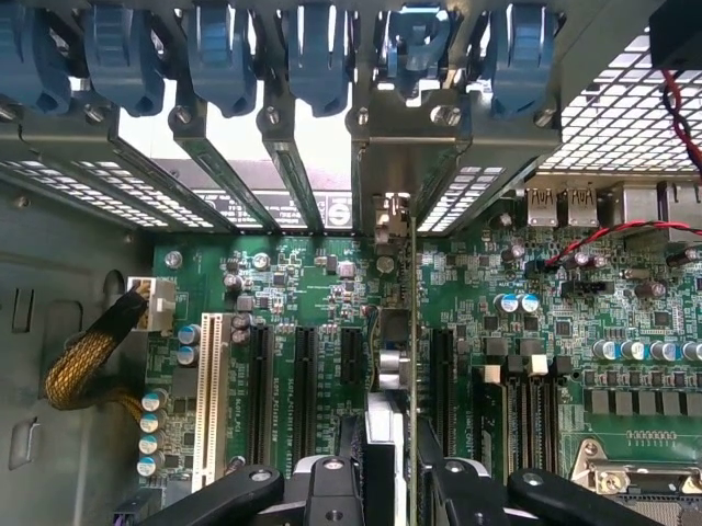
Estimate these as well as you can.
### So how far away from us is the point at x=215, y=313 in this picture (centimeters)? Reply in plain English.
It's 18.9 centimeters away.

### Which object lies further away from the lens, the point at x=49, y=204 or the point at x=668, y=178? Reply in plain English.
The point at x=668, y=178 is deeper.

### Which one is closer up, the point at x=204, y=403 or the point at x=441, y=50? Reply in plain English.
The point at x=441, y=50 sits closer.

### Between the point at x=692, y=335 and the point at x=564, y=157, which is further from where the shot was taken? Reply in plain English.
It would be the point at x=692, y=335.

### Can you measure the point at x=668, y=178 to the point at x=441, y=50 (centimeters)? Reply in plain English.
Approximately 13.9 centimeters.

